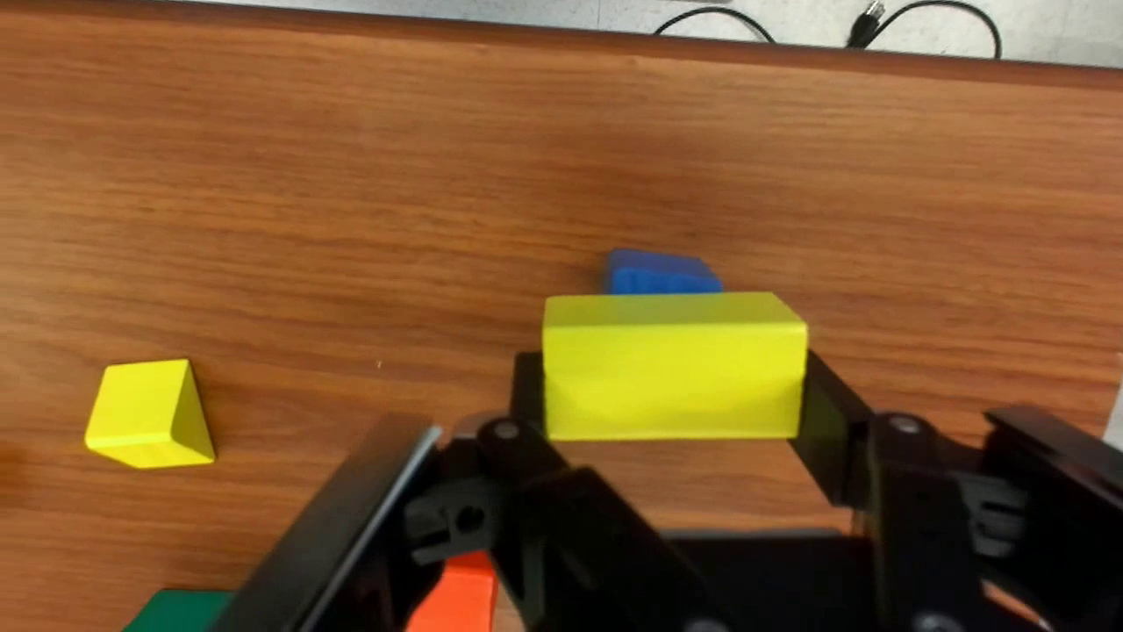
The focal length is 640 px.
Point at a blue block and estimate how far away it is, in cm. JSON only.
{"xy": [661, 273], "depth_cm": 17.8}
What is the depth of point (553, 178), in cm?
20.0
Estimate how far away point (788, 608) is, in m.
0.083
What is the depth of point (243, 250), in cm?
21.1
